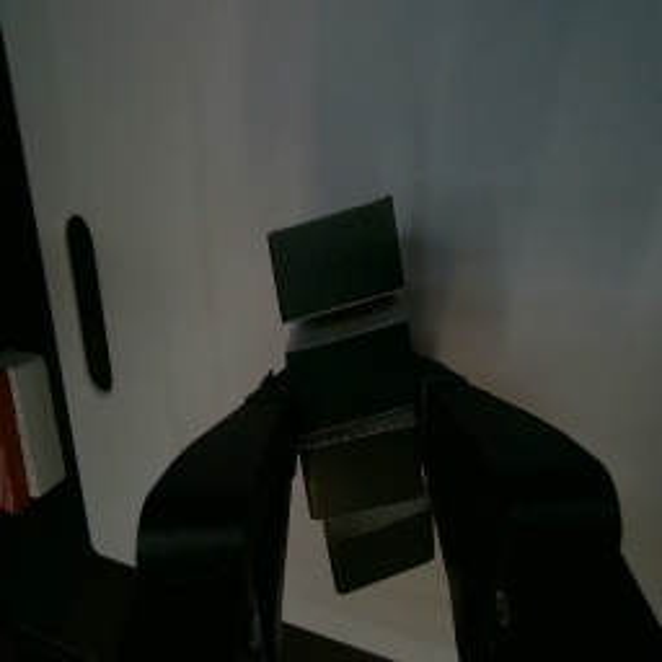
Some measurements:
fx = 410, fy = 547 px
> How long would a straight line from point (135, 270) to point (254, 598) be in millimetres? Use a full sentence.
From point (135, 270) to point (254, 598) it is 165 mm.
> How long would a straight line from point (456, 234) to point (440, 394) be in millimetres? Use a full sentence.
From point (456, 234) to point (440, 394) it is 63 mm.
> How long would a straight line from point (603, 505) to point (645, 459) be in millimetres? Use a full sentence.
From point (603, 505) to point (645, 459) it is 105 mm.
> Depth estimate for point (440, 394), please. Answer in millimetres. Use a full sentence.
In camera coordinates, point (440, 394) has a depth of 108 mm.
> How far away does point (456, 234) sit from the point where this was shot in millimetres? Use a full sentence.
Seen from the camera, point (456, 234) lies at a depth of 153 mm.
